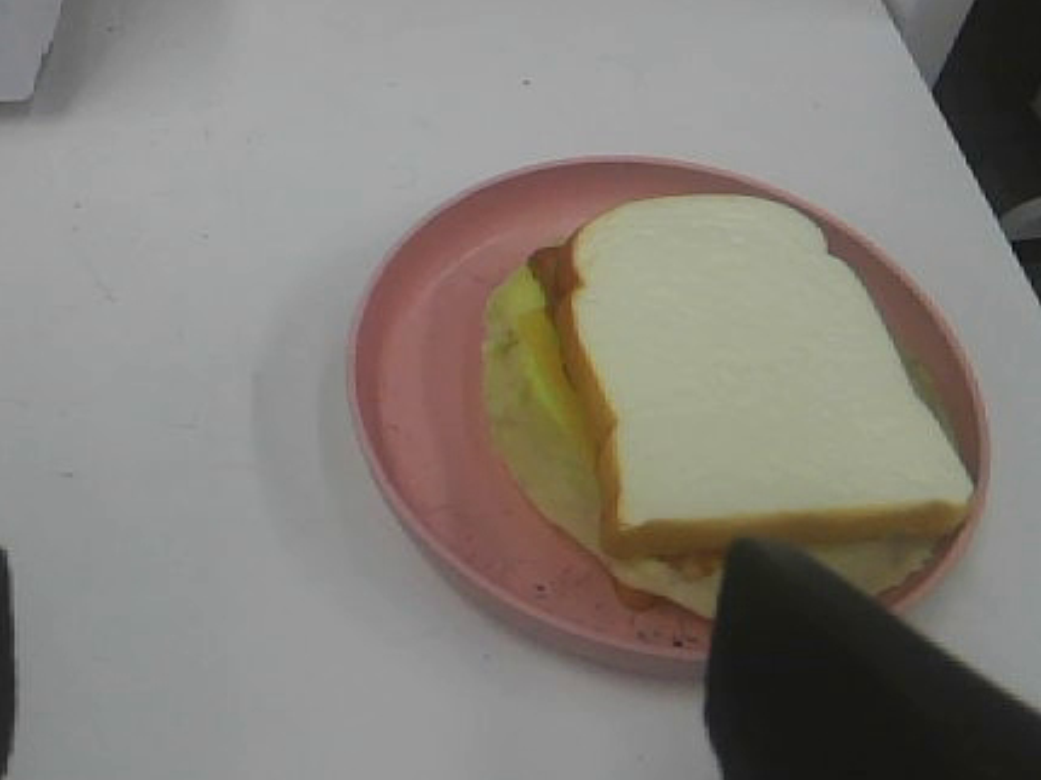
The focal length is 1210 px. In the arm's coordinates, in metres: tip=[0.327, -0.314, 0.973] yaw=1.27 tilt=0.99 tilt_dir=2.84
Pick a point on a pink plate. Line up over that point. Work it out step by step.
Pink plate: at (427, 410)
Going straight down, the gripper lands: below the picture
Error right in the picture ≈ 0.032 m
Error up in the picture ≈ 0.175 m
Picture right, in the arm's axes = (cos(yaw), sin(yaw)) = (cos(1.27), sin(1.27)) = (0.296, 0.955)
Picture up, in the arm's axes = (-sin(yaw), cos(yaw)) = (-0.955, 0.296)
Move = error right × picture right + error up × picture up = 0.032 × (0.296, 0.955) + 0.175 × (-0.955, 0.296) = (-0.158, 0.082) m
New position = tip + move = (0.327, -0.314) + (-0.158, 0.082) = (0.169, -0.232) m
Distance to move = √((-0.158)² + 0.082²) = 0.178 m
Lined up to begin with (within 0.02 m)? 0.178 ≥ 0.02, so no
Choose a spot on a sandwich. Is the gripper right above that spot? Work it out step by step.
Sandwich: at (754, 379)
Going straight down, the gripper lands: below the picture
Error right in the picture ≈ 0.130 m
Error up in the picture ≈ 0.159 m
Picture right, in the arm's axes = (cos(yaw), sin(yaw)) = (cos(1.27), sin(1.27)) = (0.296, 0.955)
Picture up, in the arm's axes = (-sin(yaw), cos(yaw)) = (-0.955, 0.296)
Move = error right × picture right + error up × picture up = 0.130 × (0.296, 0.955) + 0.159 × (-0.955, 0.296) = (-0.113, 0.171) m
New position = tip + move = (0.327, -0.314) + (-0.113, 0.171) = (0.214, -0.143) m
Distance to move = √((-0.113)² + 0.171²) = 0.205 m
Lined up (within 0.02 m)? 0.205 ≥ 0.02, so no
